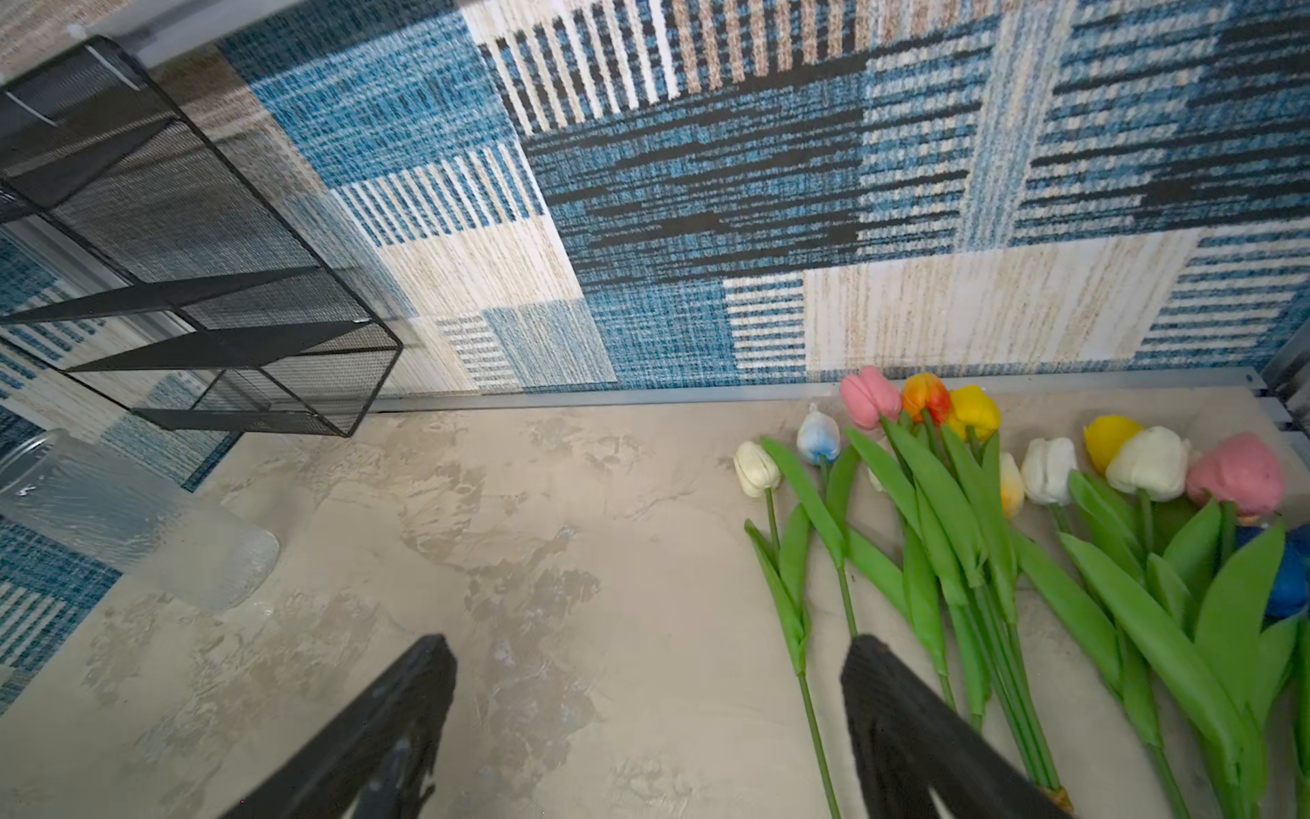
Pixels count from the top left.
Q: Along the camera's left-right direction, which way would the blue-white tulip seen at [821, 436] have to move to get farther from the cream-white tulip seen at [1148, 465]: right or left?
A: left
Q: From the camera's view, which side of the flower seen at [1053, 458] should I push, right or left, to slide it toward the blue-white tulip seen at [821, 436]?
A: right
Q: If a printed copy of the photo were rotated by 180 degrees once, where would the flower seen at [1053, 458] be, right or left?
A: left
